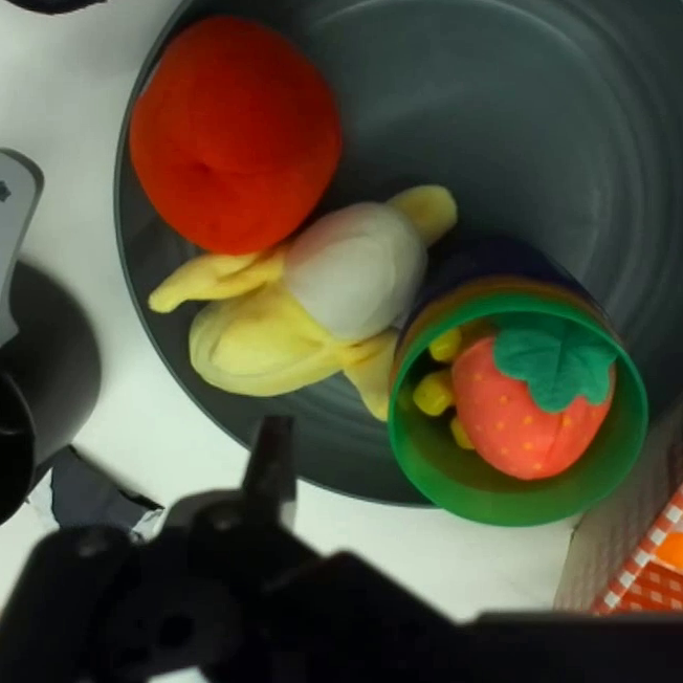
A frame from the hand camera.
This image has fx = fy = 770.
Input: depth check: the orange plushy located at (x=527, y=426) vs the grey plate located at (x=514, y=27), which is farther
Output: the grey plate
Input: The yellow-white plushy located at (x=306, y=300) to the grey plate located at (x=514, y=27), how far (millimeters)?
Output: 133 millimeters
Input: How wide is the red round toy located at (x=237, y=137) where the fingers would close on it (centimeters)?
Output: 7.1 centimeters
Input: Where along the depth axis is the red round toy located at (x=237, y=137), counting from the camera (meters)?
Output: 0.252 meters
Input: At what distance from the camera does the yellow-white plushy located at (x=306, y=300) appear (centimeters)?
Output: 28.2 centimeters
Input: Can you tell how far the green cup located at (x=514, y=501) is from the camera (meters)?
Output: 0.257 meters
